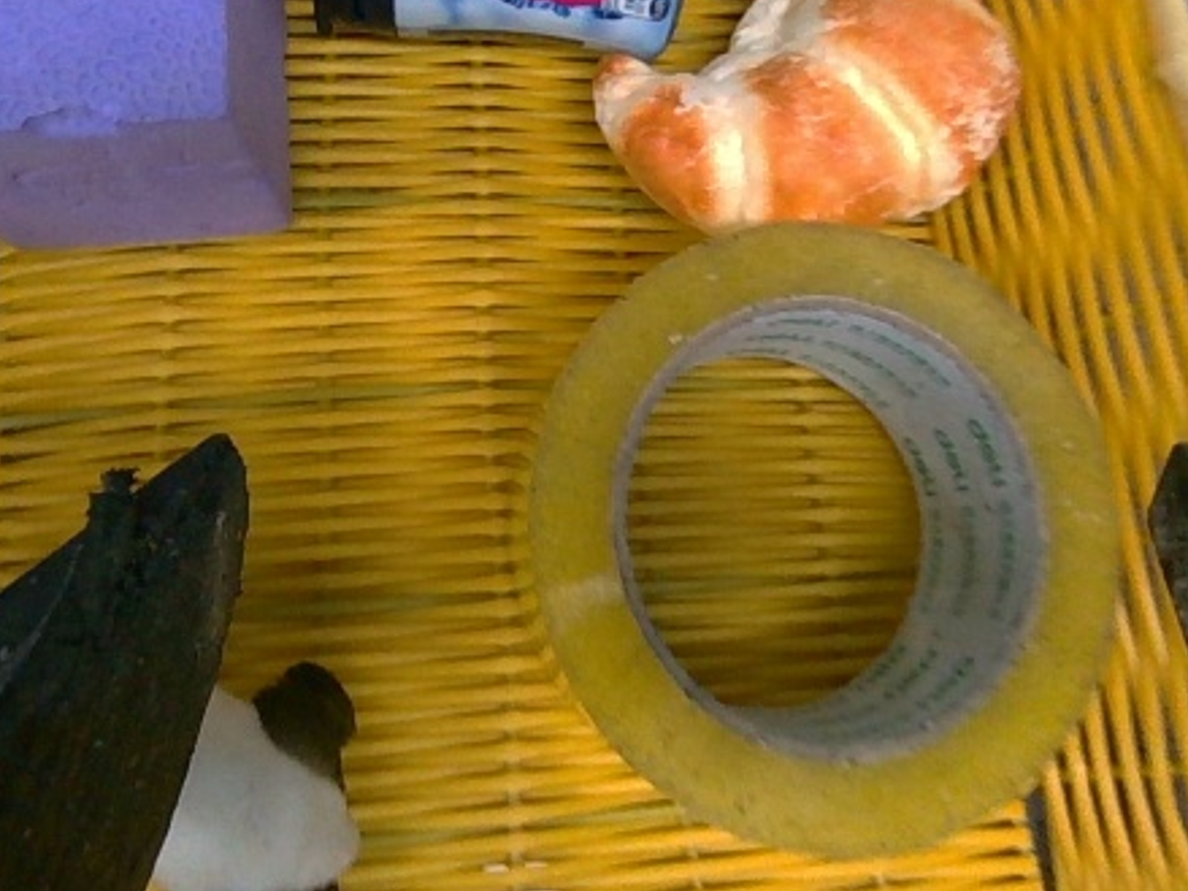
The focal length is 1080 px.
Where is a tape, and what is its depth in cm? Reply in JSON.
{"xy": [953, 721], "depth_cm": 18.6}
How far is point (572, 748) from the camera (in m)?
0.218
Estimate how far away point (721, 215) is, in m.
0.223
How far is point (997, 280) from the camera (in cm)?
25.1
